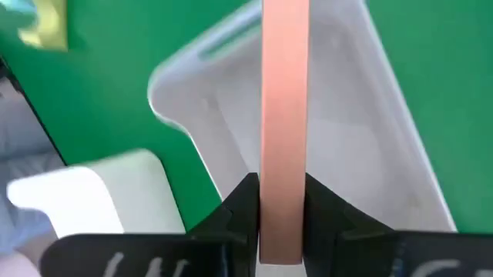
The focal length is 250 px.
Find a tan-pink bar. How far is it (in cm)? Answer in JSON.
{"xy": [286, 12], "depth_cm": 7.4}
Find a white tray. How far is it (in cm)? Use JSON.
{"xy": [368, 161], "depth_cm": 20.3}
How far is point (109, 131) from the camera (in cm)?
29.6
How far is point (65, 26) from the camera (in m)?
0.274
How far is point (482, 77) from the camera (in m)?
0.166
